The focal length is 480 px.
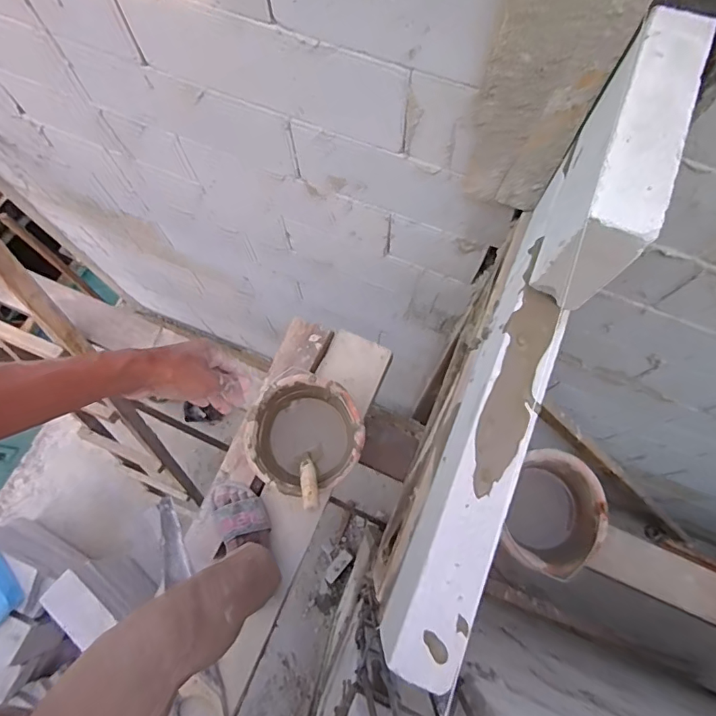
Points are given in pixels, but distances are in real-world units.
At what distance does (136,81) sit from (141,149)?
299 millimetres

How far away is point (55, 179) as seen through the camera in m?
1.849

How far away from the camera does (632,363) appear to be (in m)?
1.370

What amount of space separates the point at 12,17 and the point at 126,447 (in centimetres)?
156.9

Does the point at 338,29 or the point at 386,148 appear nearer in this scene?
the point at 338,29

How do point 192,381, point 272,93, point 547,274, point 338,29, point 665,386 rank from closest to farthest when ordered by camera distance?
point 192,381
point 547,274
point 338,29
point 272,93
point 665,386

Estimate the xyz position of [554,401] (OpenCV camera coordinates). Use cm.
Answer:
(75.0, 16.6, 184.2)

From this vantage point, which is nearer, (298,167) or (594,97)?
(594,97)

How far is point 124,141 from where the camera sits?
4.591 ft

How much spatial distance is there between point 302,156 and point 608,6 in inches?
27.72

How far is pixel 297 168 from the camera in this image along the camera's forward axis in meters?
1.179

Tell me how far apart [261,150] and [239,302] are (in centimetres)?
129.6

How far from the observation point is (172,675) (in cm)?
63.0

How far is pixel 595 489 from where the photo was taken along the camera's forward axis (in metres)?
1.100

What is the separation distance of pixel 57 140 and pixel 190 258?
2.222 ft

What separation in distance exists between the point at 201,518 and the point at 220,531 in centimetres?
8.4

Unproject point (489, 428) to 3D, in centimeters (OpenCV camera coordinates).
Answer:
(16.8, 9.0, 61.9)

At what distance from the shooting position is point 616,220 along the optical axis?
490 millimetres

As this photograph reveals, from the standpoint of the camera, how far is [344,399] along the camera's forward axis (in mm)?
1088

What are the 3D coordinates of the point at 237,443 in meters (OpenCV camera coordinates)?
(-0.297, 0.210, 1.196)

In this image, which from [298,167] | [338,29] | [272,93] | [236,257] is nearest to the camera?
[338,29]

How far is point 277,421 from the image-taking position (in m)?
1.291

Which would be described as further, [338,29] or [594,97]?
[338,29]
